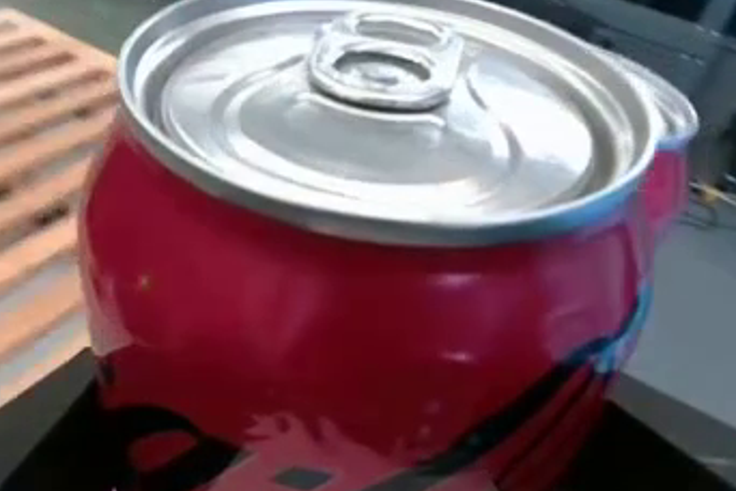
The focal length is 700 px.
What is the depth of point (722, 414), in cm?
176.5
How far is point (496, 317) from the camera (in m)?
0.067
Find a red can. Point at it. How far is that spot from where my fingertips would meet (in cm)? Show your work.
Where the fingertips would meet: at (340, 388), depth ≈ 10.9 cm
Red can: at (373, 313), depth ≈ 6.5 cm
Forward = object depth − fingertip depth = 6.5 − 10.9 = -4.4 cm
Right of the fingertips ≈ -0.1 cm
Down from the fingertips ≈ -1.4 cm
Straight-line distance = √(forward² + right² + down²) = √((-4.4)² + (-0.1)² + (-1.4)²) = 4.6 cm
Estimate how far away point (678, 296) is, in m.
2.140
